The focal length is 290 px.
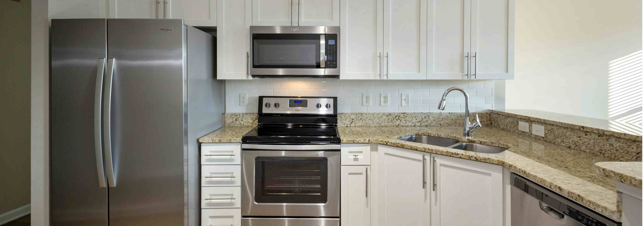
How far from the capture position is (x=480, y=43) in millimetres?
2281

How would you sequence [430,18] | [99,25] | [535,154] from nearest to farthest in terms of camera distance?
[535,154] < [99,25] < [430,18]

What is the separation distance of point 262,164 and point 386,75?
1.17 meters

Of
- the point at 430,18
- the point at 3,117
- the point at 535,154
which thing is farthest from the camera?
the point at 3,117

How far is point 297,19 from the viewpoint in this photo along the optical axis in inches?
90.9

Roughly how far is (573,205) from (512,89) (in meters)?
2.35

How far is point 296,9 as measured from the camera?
2.30 meters

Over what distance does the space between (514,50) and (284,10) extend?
6.13 ft

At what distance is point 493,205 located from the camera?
149cm

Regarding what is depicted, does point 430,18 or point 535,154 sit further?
point 430,18

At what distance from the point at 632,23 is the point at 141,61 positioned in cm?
451

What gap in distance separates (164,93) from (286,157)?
0.89m

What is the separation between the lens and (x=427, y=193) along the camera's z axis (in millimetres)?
1799

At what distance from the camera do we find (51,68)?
1866mm

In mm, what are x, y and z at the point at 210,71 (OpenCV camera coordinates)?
(-868, -326, 2295)

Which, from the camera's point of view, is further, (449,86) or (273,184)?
(449,86)

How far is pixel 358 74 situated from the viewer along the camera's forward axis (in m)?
2.34

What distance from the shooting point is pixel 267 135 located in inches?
84.5

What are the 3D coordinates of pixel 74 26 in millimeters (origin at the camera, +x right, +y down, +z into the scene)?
(-1555, -547, 1846)

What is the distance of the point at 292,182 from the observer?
2064 millimetres

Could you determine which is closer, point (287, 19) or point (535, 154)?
point (535, 154)

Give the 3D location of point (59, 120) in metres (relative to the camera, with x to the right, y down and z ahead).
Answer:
(-1.66, 0.05, 1.86)

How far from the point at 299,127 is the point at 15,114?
108 inches
